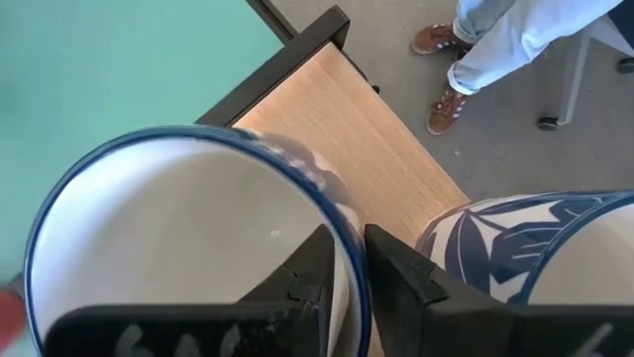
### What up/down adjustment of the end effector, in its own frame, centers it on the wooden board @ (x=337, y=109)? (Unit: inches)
Up: 1.2 inches.

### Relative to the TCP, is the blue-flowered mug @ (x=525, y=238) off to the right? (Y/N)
Y.

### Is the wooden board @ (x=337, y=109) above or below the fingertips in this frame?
Above.

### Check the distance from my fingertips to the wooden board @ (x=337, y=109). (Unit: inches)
3.8 inches.

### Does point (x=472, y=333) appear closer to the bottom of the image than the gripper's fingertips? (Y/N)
Y.

